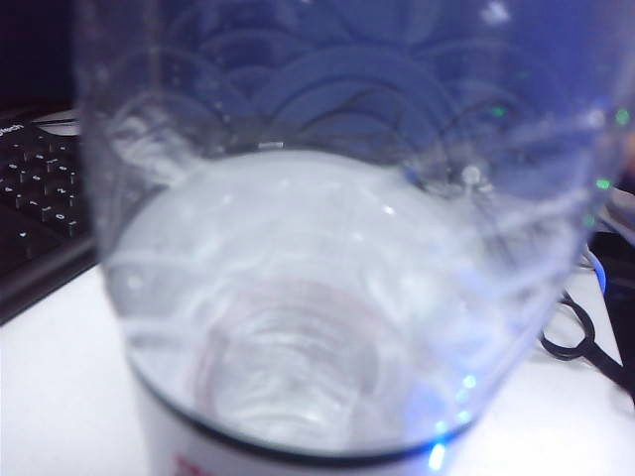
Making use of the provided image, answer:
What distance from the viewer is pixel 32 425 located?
0.162 metres

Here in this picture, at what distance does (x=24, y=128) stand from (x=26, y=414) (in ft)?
0.667

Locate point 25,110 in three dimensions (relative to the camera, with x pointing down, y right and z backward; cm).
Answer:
(-8.9, -20.8, -31.3)

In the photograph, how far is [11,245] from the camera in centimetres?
21.6

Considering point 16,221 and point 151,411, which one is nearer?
point 151,411

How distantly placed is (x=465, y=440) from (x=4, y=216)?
9.55 inches

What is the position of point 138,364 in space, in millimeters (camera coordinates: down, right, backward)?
(50, -75, -180)

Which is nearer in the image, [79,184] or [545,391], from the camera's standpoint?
[545,391]

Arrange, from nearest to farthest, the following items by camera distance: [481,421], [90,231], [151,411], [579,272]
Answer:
[151,411], [481,421], [90,231], [579,272]

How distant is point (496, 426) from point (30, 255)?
23.1cm

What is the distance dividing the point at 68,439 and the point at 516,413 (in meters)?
0.183

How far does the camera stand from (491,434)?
0.194m

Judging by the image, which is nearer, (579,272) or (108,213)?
(108,213)

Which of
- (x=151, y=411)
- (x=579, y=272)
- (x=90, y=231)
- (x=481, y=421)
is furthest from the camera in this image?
(x=579, y=272)

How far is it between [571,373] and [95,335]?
0.229 m

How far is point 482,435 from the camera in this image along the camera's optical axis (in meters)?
0.194

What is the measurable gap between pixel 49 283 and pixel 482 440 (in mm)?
211

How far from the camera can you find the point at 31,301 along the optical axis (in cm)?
20.9

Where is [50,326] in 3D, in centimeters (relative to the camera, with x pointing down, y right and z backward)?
(3.9, -12.2, -20.0)

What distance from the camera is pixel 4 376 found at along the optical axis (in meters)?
0.177

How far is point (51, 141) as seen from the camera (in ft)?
0.945

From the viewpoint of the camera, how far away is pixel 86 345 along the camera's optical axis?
194mm

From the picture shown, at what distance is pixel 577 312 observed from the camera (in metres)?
0.258
